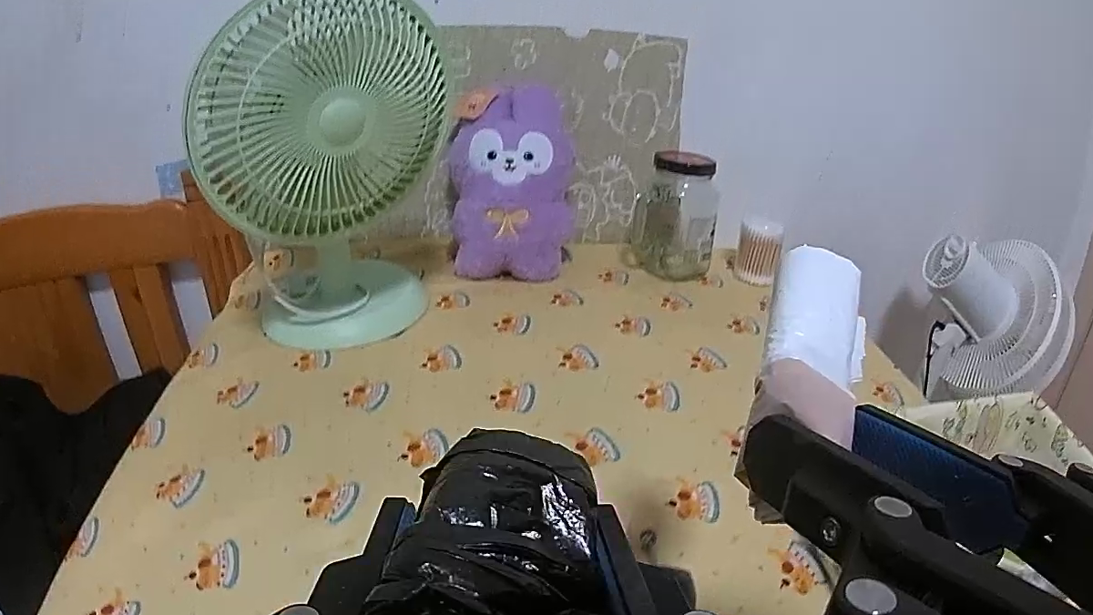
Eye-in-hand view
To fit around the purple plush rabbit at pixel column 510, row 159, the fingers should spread 13 centimeters.
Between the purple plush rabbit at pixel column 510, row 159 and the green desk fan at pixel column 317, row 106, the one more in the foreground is the green desk fan.
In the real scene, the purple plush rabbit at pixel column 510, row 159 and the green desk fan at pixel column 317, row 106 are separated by 27 centimeters, point to point.
